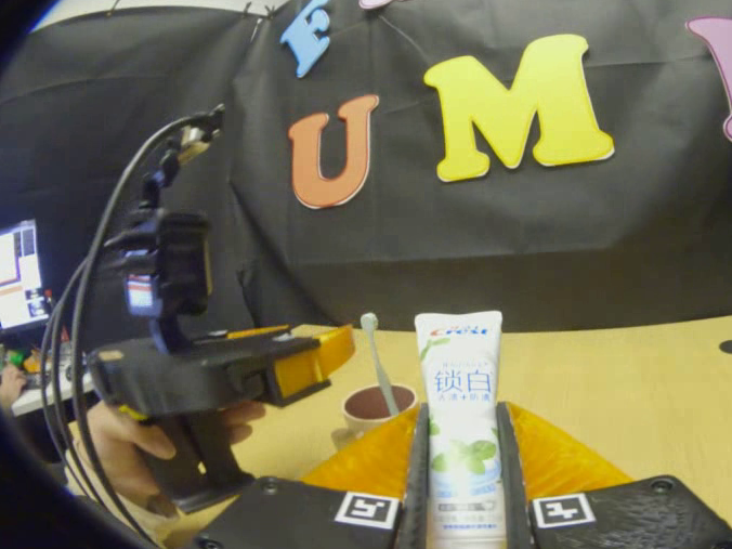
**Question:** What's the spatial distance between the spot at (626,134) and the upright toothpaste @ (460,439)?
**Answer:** approx 60.2 centimeters

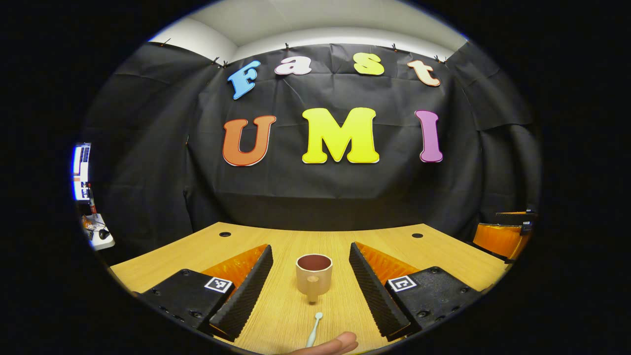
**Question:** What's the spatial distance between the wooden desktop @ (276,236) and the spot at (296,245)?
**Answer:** approx 10.9 centimeters

